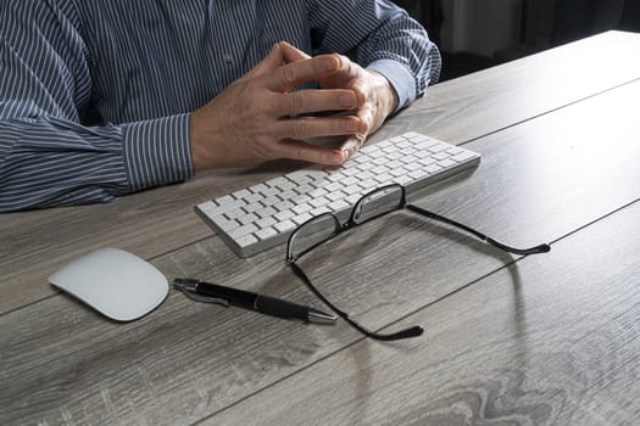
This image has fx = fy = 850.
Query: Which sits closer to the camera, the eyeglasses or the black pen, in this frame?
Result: the black pen
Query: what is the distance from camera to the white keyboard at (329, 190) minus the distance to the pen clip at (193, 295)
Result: ~12.3 cm
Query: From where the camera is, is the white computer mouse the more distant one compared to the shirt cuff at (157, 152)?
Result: no
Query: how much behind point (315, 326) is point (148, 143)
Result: ~22.4 cm
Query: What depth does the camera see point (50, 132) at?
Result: ~82.5 cm
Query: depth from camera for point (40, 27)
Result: ~93.5 cm
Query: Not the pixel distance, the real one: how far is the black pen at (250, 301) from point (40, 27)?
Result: ~47.9 cm
